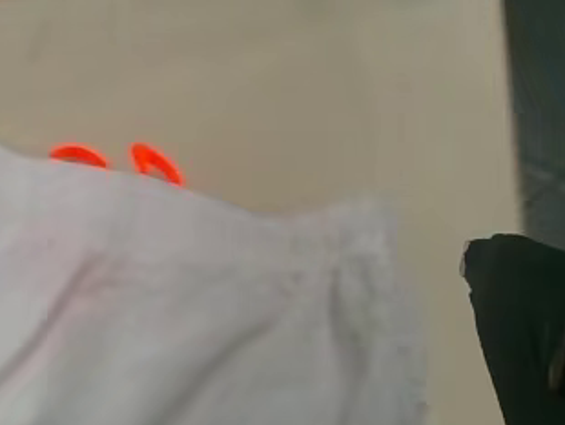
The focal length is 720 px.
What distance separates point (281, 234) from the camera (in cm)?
26.1

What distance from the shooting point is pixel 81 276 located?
0.803 ft

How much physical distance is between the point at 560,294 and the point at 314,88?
25.2 centimetres

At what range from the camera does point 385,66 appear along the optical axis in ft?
1.107

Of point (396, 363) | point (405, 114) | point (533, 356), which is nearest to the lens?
point (533, 356)

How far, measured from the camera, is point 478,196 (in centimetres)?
27.9

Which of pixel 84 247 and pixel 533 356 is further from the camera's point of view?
pixel 84 247

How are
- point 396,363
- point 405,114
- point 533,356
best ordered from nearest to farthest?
point 533,356 → point 396,363 → point 405,114

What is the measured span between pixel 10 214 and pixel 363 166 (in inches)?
5.43

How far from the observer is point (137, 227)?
0.853 feet

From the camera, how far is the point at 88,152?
0.954 feet

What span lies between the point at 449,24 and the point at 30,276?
23.2 centimetres

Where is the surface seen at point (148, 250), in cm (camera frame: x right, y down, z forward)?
(-4.8, 1.4, 25.3)

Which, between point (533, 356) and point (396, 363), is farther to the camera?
point (396, 363)

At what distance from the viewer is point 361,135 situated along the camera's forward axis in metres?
0.303

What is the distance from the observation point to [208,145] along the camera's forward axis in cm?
29.9

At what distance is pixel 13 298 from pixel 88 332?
3.2 centimetres

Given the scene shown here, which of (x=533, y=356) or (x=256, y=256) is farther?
(x=256, y=256)

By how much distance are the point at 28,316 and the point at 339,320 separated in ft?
0.336

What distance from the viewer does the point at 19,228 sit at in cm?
25.8

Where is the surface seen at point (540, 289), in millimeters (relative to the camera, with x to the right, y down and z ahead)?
(28, 9, 86)

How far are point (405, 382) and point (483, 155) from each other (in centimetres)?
11.1

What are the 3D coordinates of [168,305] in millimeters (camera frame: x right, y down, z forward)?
(-38, 31, 237)
